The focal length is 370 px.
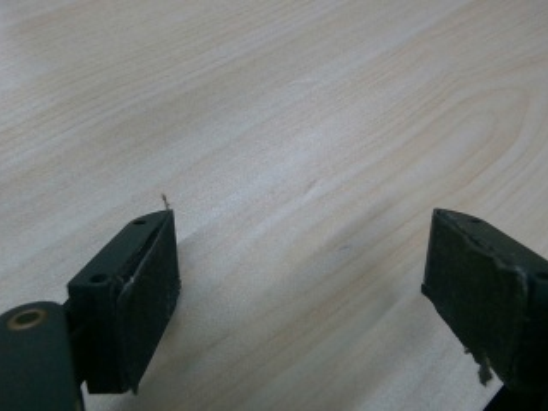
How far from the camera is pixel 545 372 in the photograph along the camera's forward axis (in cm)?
6.4

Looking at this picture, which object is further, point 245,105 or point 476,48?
point 476,48

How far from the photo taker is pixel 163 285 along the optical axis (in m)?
0.081

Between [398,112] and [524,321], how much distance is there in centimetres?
9.7

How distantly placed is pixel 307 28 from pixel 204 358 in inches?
5.06

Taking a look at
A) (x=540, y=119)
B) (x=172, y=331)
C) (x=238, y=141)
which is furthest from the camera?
(x=540, y=119)

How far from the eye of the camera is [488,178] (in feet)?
0.444

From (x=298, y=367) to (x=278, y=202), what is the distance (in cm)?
4.9

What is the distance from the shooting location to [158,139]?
122 millimetres

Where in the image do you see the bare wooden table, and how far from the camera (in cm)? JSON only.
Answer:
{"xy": [295, 129], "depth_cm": 13.2}

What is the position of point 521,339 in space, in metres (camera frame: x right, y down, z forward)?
(0.042, 0.023, 0.063)

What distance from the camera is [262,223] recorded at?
117mm

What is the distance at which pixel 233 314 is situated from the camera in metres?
0.105

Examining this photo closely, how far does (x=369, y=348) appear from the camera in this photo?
0.107m

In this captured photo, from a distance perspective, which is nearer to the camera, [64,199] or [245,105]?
[64,199]

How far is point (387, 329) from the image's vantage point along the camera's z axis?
0.109m

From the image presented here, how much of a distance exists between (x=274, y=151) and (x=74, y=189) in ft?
0.209

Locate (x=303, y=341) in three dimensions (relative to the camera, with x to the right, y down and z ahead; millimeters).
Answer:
(8, 38, 105)
